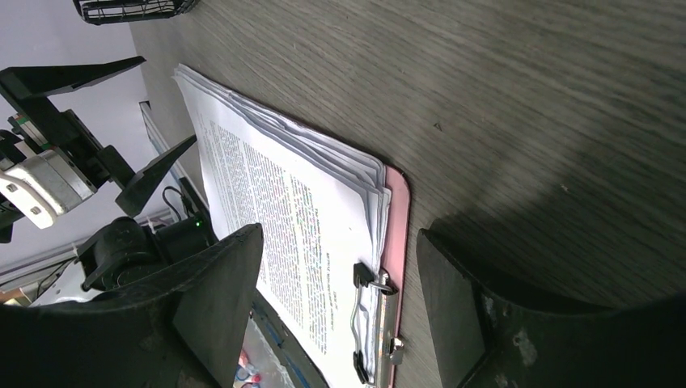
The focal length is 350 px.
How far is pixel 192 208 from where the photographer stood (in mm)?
541

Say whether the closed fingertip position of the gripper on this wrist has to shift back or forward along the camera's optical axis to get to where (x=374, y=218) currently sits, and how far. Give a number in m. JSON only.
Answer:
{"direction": "forward", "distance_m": 0.022}

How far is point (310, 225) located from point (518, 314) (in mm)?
176

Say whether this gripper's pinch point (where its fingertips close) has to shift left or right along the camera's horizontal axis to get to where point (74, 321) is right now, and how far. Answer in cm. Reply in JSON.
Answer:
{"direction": "left", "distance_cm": 3.4}

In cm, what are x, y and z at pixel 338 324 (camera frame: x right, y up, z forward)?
(-0.5, -9.3, 25.1)

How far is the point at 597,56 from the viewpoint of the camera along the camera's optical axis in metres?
0.08

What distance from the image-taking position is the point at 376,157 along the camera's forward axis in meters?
0.16

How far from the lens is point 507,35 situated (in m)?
0.10

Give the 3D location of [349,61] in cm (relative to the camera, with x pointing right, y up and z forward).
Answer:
(0.2, 5.8, 15.2)

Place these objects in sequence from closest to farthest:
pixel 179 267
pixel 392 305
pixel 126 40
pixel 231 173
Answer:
pixel 179 267 → pixel 392 305 → pixel 231 173 → pixel 126 40

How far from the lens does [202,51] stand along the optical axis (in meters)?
0.29

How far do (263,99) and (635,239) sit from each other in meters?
0.20

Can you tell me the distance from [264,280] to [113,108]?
489 mm

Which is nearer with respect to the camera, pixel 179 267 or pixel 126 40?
pixel 179 267

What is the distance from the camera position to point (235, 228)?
0.39 meters

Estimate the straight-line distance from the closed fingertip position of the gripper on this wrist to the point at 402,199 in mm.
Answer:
33

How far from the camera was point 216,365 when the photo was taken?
10.0 centimetres

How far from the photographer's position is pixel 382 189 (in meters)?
0.16

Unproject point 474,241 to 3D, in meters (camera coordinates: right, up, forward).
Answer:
(0.049, -0.017, 0.132)

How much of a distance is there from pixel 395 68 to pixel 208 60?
0.690 feet

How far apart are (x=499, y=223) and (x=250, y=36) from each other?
7.13 inches

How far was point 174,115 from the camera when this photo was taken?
0.45 m

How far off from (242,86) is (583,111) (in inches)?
8.56

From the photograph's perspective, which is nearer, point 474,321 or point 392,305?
point 474,321

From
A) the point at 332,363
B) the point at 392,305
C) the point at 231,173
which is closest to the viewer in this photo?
the point at 392,305

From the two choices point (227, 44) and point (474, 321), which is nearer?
point (474, 321)

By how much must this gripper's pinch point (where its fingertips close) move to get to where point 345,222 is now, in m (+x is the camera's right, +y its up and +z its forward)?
(0.003, 0.001, 0.048)
